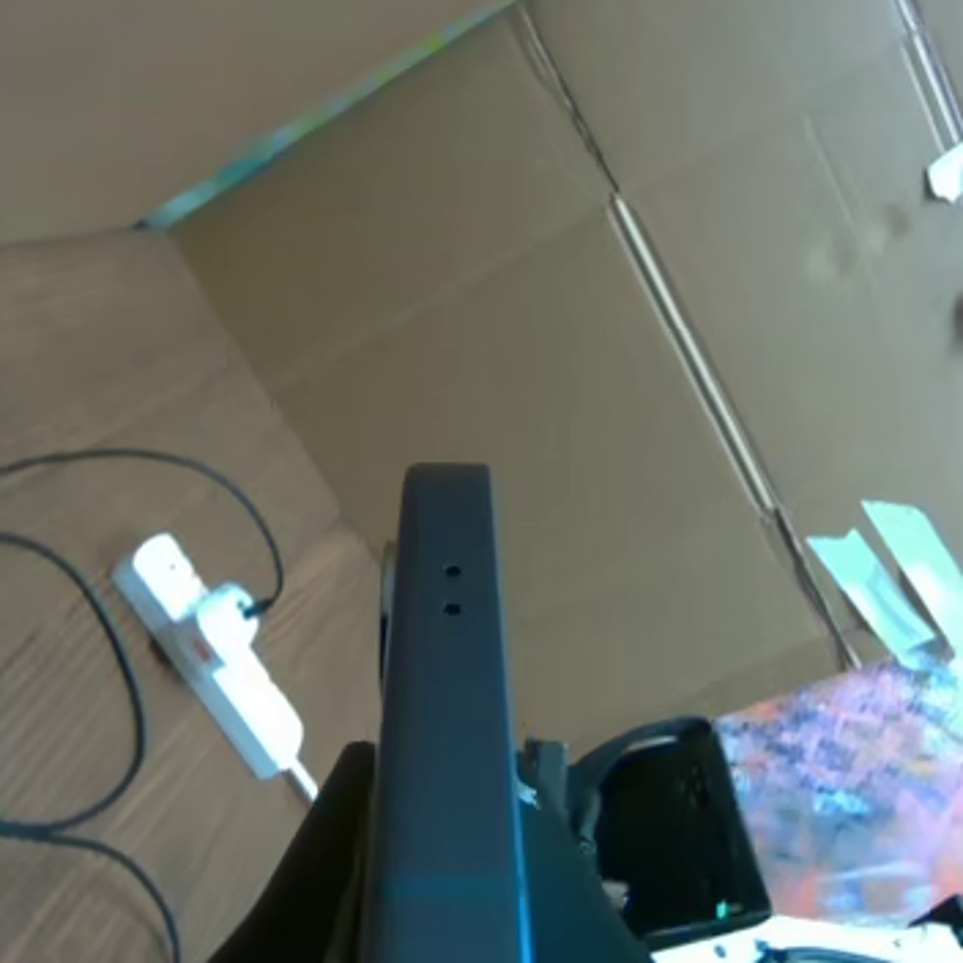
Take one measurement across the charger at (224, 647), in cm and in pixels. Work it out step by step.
Actual size ≈ 20.6 cm
Edges: (147, 543), (299, 747)
Apparent size = sqrt((299 - 147)^2 + (747 - 543)^2) = 254 px
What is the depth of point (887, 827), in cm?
108.3
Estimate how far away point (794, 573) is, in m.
0.993
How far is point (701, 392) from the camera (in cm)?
95.2
